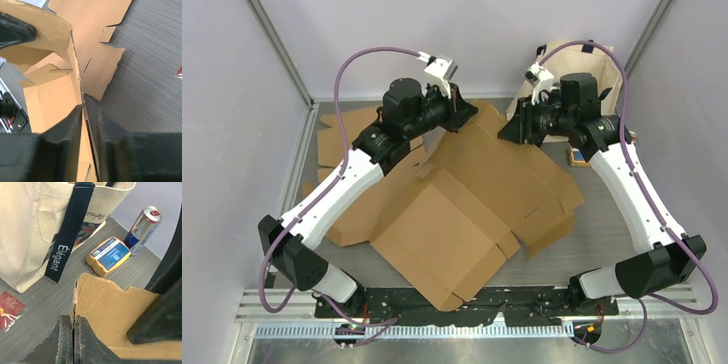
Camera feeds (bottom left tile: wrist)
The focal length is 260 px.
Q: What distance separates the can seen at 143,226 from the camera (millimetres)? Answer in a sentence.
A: In camera coordinates, the can seen at 143,226 has a depth of 621mm.
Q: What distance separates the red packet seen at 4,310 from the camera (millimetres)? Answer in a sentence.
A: In camera coordinates, the red packet seen at 4,310 has a depth of 525mm.
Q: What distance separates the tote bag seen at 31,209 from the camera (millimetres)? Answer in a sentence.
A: In camera coordinates, the tote bag seen at 31,209 has a depth of 407mm.
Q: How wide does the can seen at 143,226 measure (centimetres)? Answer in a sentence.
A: A gripper closing on the can seen at 143,226 needs an opening of about 4.9cm.
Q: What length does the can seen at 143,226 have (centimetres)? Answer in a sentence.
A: The estimated length of the can seen at 143,226 is 12.1cm.
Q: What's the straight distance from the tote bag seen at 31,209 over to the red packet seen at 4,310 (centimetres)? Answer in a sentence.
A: Between the tote bag seen at 31,209 and the red packet seen at 4,310, the distance is 22.0cm.
